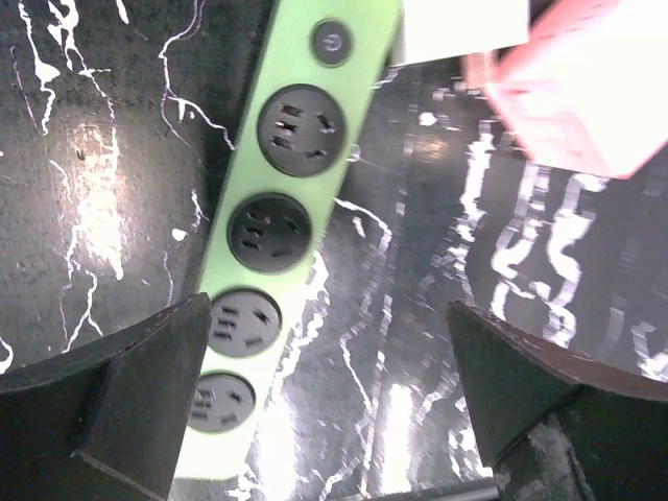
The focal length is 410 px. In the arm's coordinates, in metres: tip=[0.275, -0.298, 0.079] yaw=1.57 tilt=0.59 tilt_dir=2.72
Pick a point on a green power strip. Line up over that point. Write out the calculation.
Green power strip: pixel (214, 456)
Where the gripper would land: (307, 267)
Offset right in the picture ~ -0.050 m
Offset up in the picture ~ -0.100 m
Picture right, in the arm's axes = (cos(yaw), sin(yaw)) = (cos(1.57), sin(1.57)) = (0.001, 1.000)
Picture up, in the arm's axes = (-sin(yaw), cos(yaw)) = (-1.000, 0.001)
Move = offset right * picture right + offset up * picture up = -0.050 * (0.001, 1.000) + (-0.100) * (-1.000, 0.001) = (0.100, -0.050) m
Target = tip + move = (0.275, -0.298) + (0.100, -0.050) = (0.375, -0.348) m
Length of the move = sqrt(0.100**2 + (-0.050)**2) = 0.112 m
Already lined up (within 0.02 m)? 0.112 >= 0.02, so no
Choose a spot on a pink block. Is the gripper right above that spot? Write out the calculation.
Pink block: pixel (580, 96)
Where the gripper would land: (307, 267)
Offset right in the picture ~ 0.103 m
Offset up in the picture ~ 0.075 m
Picture right, in the arm's axes = (cos(yaw), sin(yaw)) = (cos(1.57), sin(1.57)) = (0.001, 1.000)
Picture up, in the arm's axes = (-sin(yaw), cos(yaw)) = (-1.000, 0.001)
Move = offset right * picture right + offset up * picture up = 0.103 * (0.001, 1.000) + 0.075 * (-1.000, 0.001) = (-0.075, 0.103) m
Target = tip + move = (0.275, -0.298) + (-0.075, 0.103) = (0.200, -0.195) m
Length of the move = sqrt((-0.075)**2 + 0.103**2) = 0.127 m
Lined up (within 0.02 m)? 0.127 >= 0.02, so no
